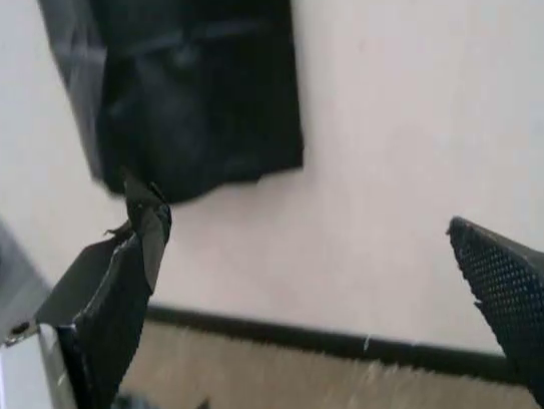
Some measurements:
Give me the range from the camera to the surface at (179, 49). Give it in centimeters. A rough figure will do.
33 centimeters
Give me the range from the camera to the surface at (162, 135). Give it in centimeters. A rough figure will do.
36 centimeters
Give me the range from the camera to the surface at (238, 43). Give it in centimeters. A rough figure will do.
33 centimeters
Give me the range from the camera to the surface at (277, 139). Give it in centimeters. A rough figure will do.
38 centimeters
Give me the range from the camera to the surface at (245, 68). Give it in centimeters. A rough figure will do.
34 centimeters
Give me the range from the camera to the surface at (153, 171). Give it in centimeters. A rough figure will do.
37 centimeters
